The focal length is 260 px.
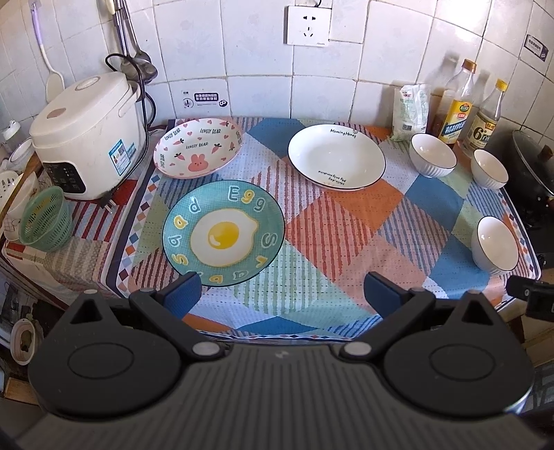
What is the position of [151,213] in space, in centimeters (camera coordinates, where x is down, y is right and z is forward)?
(-0.3, -24.9, 45.8)

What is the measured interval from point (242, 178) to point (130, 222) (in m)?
0.242

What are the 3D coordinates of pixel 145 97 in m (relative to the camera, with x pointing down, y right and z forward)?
(-0.303, -0.349, 0.560)

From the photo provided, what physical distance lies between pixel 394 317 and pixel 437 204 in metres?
0.508

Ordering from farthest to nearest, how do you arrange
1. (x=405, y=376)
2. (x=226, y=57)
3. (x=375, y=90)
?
(x=375, y=90)
(x=226, y=57)
(x=405, y=376)

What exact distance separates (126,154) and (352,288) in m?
0.510

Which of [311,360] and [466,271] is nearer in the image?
[311,360]

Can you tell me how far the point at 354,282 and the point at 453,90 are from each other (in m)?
0.510

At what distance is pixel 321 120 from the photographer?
2.064 feet

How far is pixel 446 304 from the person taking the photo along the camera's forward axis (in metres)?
0.078

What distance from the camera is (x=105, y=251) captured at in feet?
1.335

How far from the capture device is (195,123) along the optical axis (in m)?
0.581

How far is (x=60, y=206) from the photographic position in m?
0.402

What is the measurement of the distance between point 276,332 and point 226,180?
11.26 inches

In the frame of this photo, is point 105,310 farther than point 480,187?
No

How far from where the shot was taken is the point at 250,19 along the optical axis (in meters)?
0.425

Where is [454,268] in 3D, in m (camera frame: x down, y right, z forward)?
(0.100, 0.319, 0.393)

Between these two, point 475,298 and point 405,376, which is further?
point 475,298

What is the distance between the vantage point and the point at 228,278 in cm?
37.3

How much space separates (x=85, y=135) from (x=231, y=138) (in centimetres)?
31.9

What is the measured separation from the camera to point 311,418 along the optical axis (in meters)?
0.039

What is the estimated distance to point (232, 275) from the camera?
37.9 centimetres

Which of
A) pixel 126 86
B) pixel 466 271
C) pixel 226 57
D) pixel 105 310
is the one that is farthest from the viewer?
pixel 226 57
